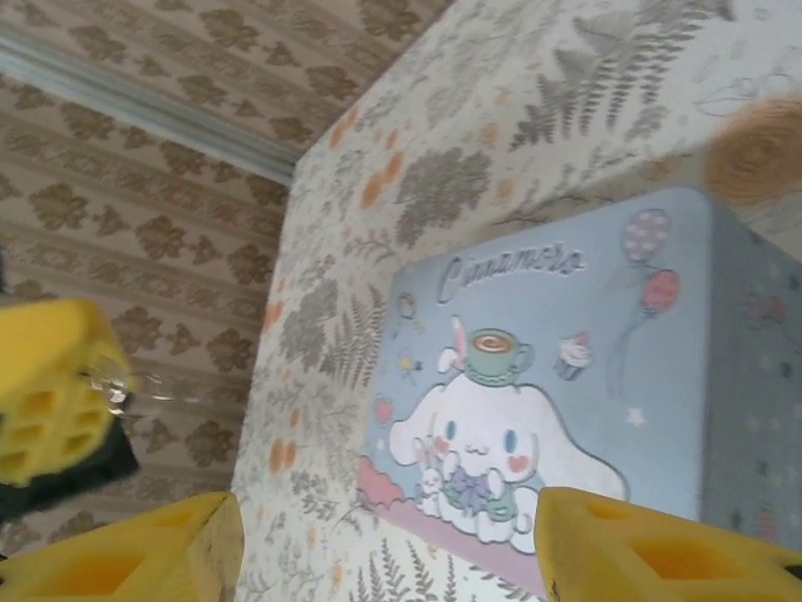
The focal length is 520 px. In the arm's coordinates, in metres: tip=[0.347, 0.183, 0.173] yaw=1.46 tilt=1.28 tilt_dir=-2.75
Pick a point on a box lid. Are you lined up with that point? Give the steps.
Box lid: pixel (577, 396)
Going straight down, the gripper lands: right of the image
Gap right in the image ~ -0.014 m
Gap up in the image ~ 0.047 m
Image right, in the arm's axes = (cos(yaw), sin(yaw)) = (cos(1.46), sin(1.46)) = (0.111, 0.994)
Image up, in the arm's axes = (-sin(yaw), cos(yaw)) = (-0.994, 0.111)
Move = gap right * image right + gap up * image up = -0.014 * (0.111, 0.994) + 0.047 * (-0.994, 0.111) = (-0.048, -0.009) m
Target = tip + move = (0.347, 0.183) + (-0.048, -0.009) = (0.299, 0.174) m
Length of the move = sqrt((-0.048)**2 + (-0.009)**2) = 0.049 m
Lined up (within 0.02 m)? 0.049 >= 0.02, so no
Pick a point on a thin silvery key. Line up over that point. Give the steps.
Thin silvery key: pixel (125, 384)
Going straight down, the gripper lands: right of the image
Gap right in the image ~ -0.101 m
Gap up in the image ~ 0.056 m
Image right, in the arm's axes = (cos(yaw), sin(yaw)) = (cos(1.46), sin(1.46)) = (0.111, 0.994)
Image up, in the arm's axes = (-sin(yaw), cos(yaw)) = (-0.994, 0.111)
Move = gap right * image right + gap up * image up = -0.101 * (0.111, 0.994) + 0.056 * (-0.994, 0.111) = (-0.067, -0.094) m
Target = tip + move = (0.347, 0.183) + (-0.067, -0.094) = (0.280, 0.089) m
Length of the move = sqrt((-0.067)**2 + (-0.094)**2) = 0.115 m
Lined up already (within 0.02 m)? 0.115 >= 0.02, so no
